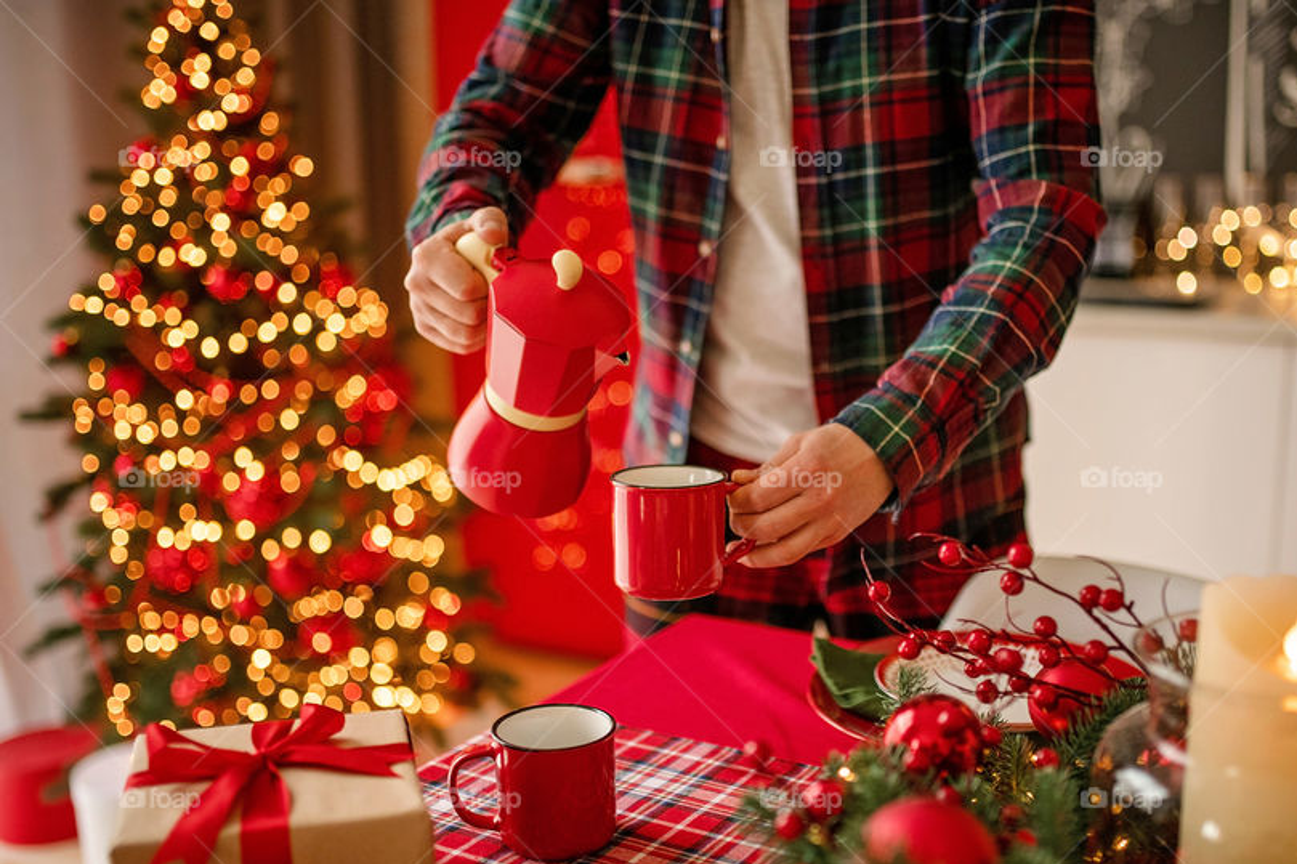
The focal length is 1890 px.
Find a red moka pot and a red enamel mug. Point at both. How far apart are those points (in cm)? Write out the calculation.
Red moka pot: pixel (536, 380), depth ≈ 131.5 cm
Red enamel mug: pixel (547, 781), depth ≈ 121.3 cm
Offset across the image ≈ 26.5 cm
Depth offset = 131.5 - 121.3 = 10.2 cm
Total distance = sqrt(offset across the image^2 + depth offset^2) = sqrt(26.5^2 + 10.2^2) = 28.4 cm
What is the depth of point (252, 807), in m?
1.106
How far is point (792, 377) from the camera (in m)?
1.835
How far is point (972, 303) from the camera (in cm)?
158.0
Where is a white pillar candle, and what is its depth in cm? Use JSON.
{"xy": [1289, 763], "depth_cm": 93.8}
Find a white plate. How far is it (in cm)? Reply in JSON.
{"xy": [962, 683], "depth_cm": 140.7}
